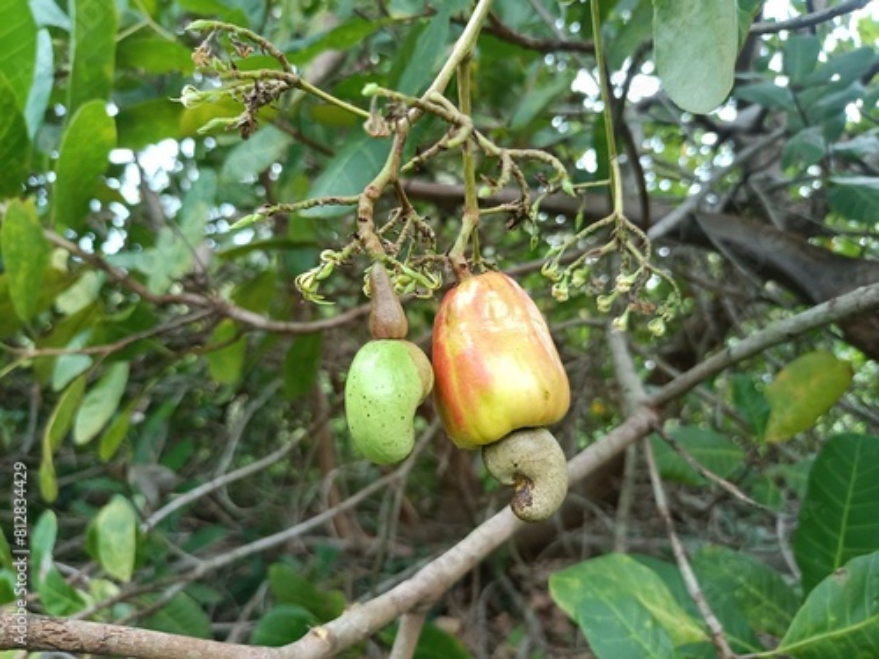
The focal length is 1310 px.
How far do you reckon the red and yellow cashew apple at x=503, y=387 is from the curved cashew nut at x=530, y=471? 3.2 cm
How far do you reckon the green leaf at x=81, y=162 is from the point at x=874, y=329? 43.2 cm
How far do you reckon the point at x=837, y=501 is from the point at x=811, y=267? 17.5 cm
